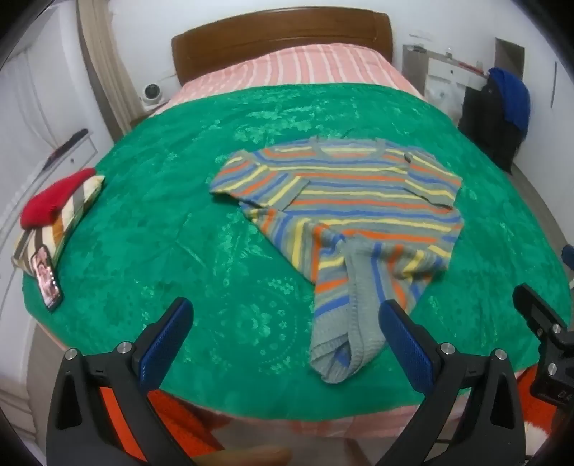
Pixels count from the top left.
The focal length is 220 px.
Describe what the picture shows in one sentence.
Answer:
A striped sweater lies crumpled on a bed with a green cover, with black gripper fingers at the bottom and right edges of the picture.
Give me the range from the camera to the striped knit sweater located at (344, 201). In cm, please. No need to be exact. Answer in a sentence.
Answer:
The camera is 32 cm from the striped knit sweater located at (344, 201).
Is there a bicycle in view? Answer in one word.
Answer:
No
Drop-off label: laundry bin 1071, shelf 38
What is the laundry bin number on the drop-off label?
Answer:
The laundry bin number is 1071.
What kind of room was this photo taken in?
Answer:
It was taken in a bedroom.
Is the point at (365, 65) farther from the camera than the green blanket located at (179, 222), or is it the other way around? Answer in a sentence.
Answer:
The point at (365, 65) is further away.
